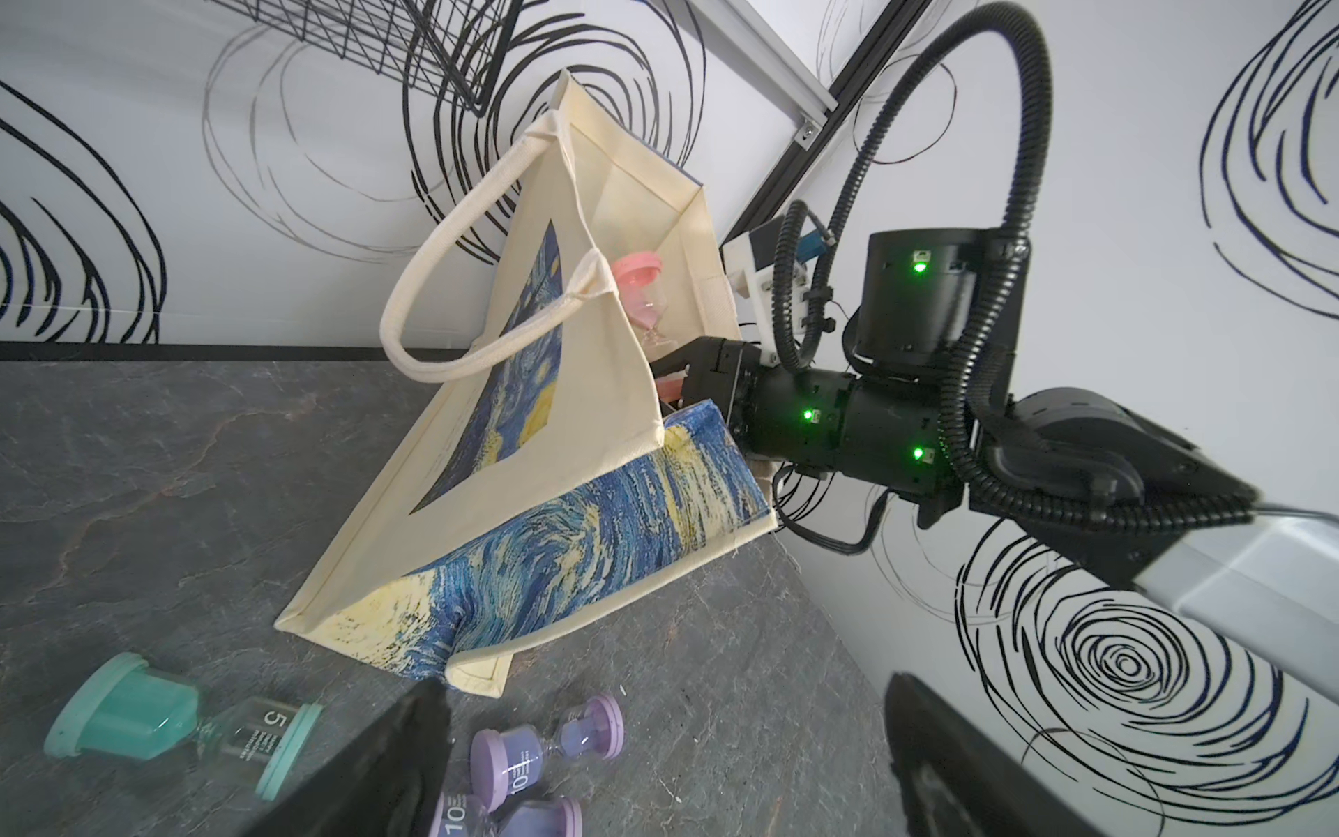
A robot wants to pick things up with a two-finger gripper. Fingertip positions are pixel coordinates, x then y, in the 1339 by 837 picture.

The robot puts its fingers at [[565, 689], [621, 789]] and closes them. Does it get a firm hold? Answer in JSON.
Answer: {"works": false, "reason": "blocked"}

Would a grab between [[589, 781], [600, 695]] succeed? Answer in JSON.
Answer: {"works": true}

